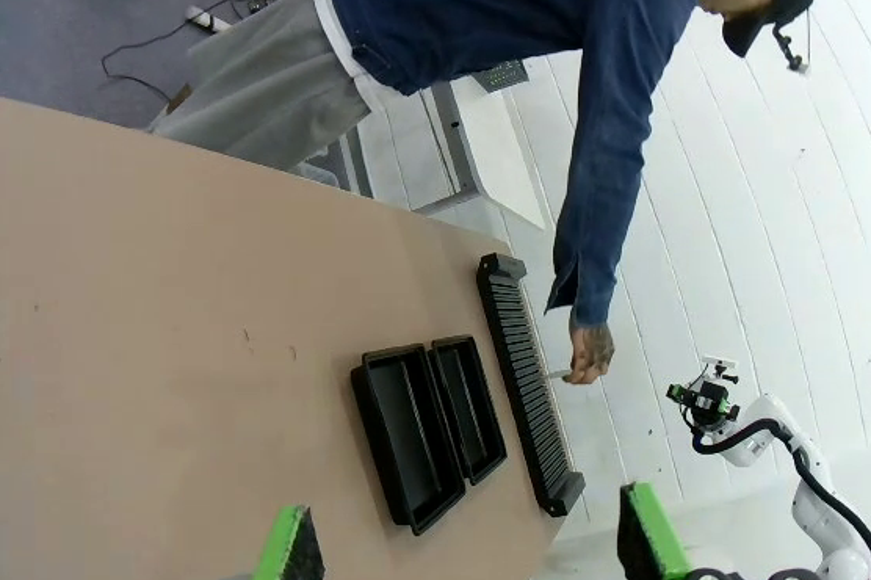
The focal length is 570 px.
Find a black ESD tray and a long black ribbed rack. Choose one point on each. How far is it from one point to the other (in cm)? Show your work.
Black ESD tray: at (393, 383), depth ≈ 63.6 cm
Long black ribbed rack: at (556, 485), depth ≈ 100.8 cm
Offset across the image ≈ 32.5 cm
Depth offset = 100.8 - 63.6 = 37.2 cm
Distance = sqrt(offset across the image^2 + depth offset^2) = sqrt(32.5^2 + 37.2^2) = 49.4 cm
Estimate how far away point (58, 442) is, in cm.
25.8
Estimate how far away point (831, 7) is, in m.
1.669
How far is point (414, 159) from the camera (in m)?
2.420
